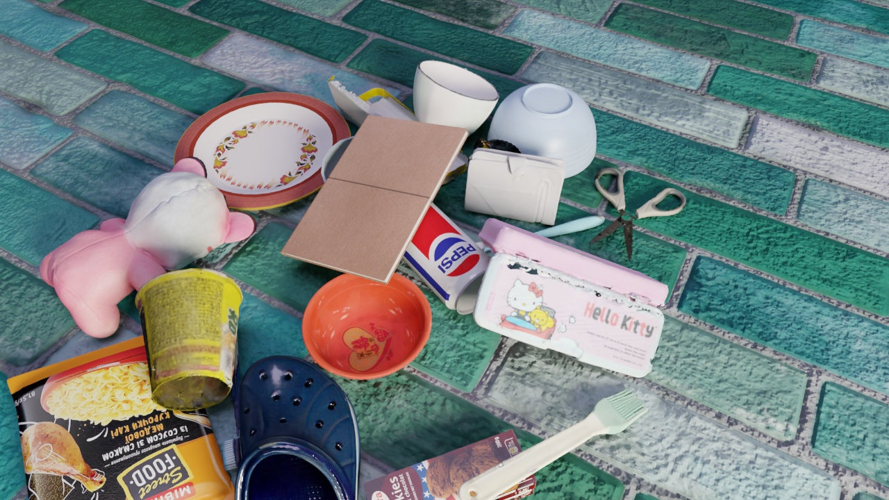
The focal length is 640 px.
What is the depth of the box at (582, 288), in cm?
65.2
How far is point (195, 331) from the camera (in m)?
0.554
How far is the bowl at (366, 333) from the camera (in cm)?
65.4
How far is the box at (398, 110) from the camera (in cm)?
84.2
